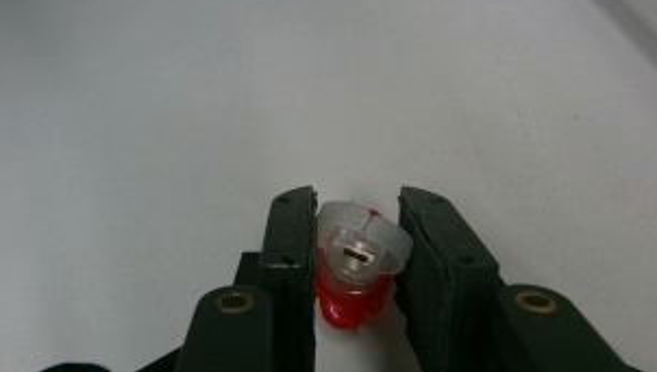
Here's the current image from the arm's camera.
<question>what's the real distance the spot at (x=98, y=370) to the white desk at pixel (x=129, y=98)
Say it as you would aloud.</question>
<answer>Eleven centimetres.</answer>
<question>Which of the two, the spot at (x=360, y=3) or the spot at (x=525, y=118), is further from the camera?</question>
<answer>The spot at (x=360, y=3).</answer>
